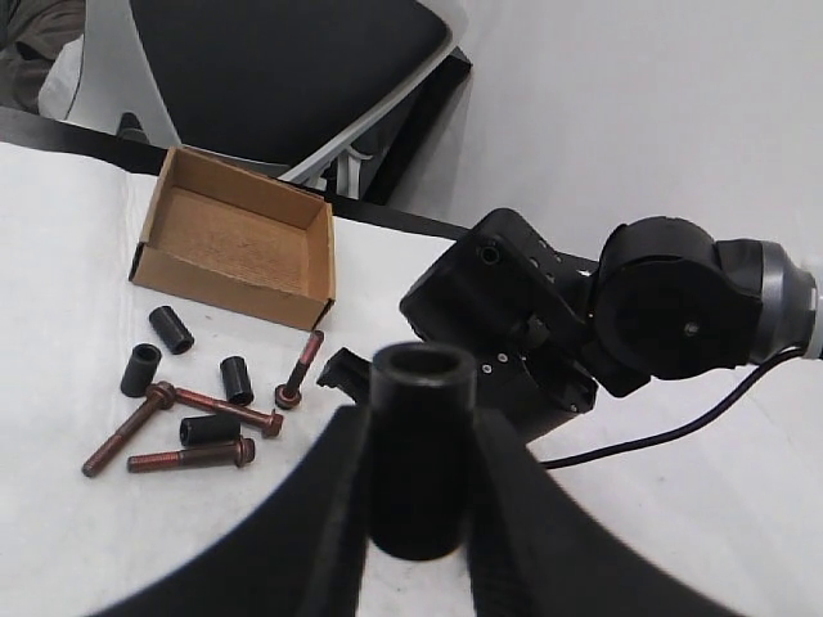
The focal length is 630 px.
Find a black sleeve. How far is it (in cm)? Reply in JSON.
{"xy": [419, 463], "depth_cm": 10.6}
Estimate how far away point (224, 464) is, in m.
0.403
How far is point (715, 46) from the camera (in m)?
0.938
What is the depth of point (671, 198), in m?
0.987
